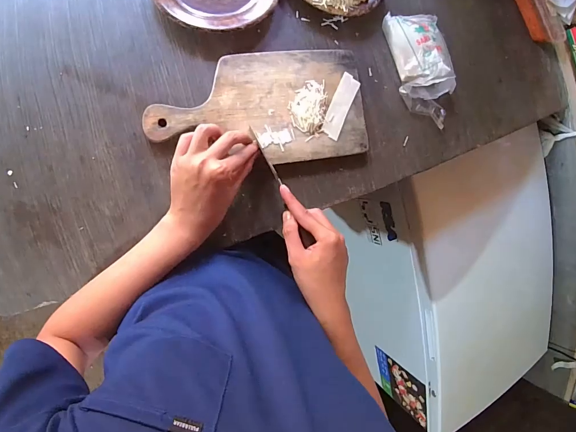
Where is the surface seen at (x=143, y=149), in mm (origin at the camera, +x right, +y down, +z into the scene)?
(-194, -89, 440)

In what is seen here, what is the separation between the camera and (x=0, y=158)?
37.5cm

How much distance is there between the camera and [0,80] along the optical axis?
358 mm

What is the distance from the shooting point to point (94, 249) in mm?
435

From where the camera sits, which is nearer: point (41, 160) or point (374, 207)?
point (41, 160)

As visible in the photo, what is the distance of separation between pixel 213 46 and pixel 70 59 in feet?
0.69

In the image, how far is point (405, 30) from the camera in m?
0.50

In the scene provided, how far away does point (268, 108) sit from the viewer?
1.554 ft

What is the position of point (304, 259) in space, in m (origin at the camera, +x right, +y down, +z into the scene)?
(0.021, 0.054, 0.434)

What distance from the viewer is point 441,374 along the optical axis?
0.76 m

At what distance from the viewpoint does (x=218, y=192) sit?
1.336ft

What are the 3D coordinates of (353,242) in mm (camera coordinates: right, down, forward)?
(194, 79, 1024)

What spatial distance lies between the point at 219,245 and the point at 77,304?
0.687 feet

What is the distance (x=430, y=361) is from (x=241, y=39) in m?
0.82

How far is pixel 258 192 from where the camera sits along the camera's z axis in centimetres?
50.4

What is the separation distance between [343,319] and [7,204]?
0.50m

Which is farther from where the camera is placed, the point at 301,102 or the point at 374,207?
the point at 374,207

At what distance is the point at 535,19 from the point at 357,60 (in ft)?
2.08

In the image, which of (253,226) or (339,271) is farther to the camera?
(253,226)

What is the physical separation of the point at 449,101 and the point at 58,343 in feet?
2.40

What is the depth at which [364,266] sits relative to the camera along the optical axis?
1034 mm
